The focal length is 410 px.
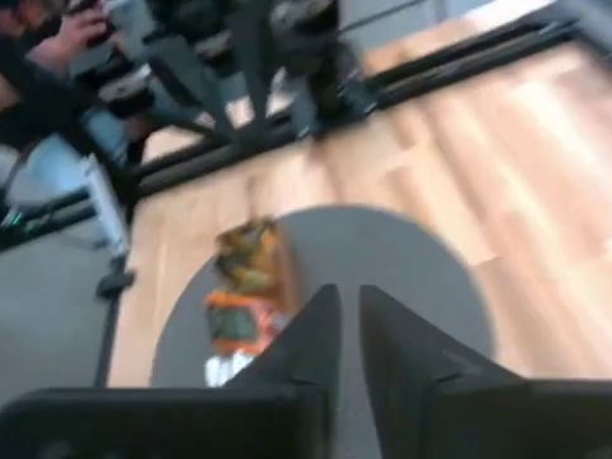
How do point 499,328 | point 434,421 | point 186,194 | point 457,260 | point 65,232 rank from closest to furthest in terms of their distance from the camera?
point 434,421
point 499,328
point 457,260
point 186,194
point 65,232

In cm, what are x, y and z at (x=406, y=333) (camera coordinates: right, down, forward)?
(1.9, 1.9, 7.6)

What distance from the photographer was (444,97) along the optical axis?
24.08 inches

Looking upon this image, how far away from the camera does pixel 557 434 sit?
37mm

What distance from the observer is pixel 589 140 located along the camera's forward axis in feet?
1.580

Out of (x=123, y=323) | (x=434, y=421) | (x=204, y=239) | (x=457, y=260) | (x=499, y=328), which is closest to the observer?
(x=434, y=421)

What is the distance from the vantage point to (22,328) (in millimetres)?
1825

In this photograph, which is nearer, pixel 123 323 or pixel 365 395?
pixel 365 395

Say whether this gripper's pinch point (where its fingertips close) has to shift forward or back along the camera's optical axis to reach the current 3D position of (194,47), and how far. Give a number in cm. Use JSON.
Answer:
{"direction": "forward", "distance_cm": 16.9}

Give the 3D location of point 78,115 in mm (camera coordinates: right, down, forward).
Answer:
(-316, -158, 573)

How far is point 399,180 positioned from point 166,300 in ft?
1.128

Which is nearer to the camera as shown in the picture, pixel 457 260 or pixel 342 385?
pixel 342 385

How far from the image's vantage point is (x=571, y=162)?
18.54 inches

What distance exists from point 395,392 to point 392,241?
0.413 m

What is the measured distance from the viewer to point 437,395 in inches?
2.38

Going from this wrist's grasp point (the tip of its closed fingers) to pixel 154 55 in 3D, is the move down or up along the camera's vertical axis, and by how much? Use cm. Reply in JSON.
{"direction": "up", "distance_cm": 12.6}

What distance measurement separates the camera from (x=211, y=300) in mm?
427

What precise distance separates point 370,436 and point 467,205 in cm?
27.6

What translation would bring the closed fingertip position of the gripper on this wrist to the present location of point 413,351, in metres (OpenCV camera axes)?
(0.006, 0.001, -0.039)

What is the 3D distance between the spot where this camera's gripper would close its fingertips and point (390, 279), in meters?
0.355

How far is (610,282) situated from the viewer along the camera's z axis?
0.378m

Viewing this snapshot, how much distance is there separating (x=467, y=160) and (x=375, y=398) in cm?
49.0

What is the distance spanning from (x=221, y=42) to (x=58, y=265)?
6.934 ft

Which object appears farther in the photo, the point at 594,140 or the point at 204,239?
the point at 204,239

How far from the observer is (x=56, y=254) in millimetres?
2086

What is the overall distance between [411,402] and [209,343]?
43.8cm

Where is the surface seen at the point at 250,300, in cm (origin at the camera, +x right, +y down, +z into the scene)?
(-5.8, 7.4, 43.4)
